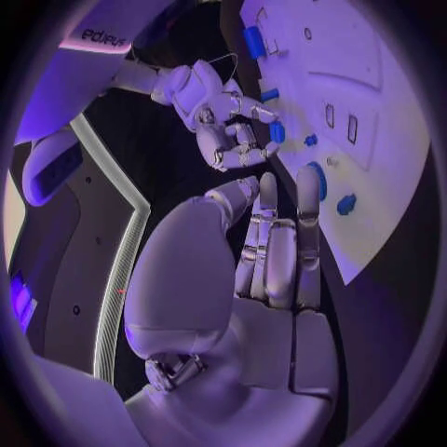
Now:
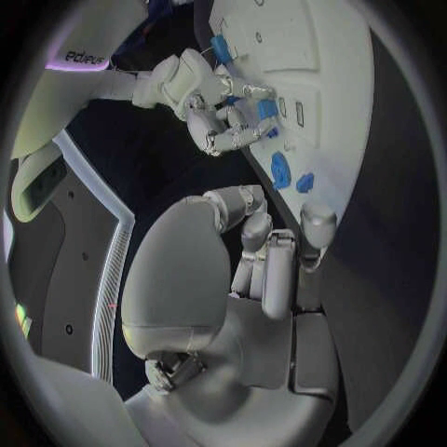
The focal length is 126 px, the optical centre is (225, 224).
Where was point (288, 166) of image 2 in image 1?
[325, 181]
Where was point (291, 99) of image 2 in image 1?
[343, 110]
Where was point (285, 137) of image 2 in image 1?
[327, 149]
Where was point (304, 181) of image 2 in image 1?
[346, 202]
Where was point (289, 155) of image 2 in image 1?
[329, 170]
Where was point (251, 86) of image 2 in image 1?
moved
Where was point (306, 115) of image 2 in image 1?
[360, 132]
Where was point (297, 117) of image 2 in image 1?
[348, 132]
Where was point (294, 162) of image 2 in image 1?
[335, 179]
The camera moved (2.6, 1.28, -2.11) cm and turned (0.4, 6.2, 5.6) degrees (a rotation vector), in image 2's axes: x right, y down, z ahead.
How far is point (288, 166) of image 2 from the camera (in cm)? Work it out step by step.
Same point in image 1: (325, 181)
Lens distortion: too large to triangulate
Estimated depth ≈ 20.5 cm
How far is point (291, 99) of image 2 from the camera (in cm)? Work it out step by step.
Same point in image 1: (343, 110)
Lens distortion: too large to triangulate
Estimated depth ≈ 10.8 cm
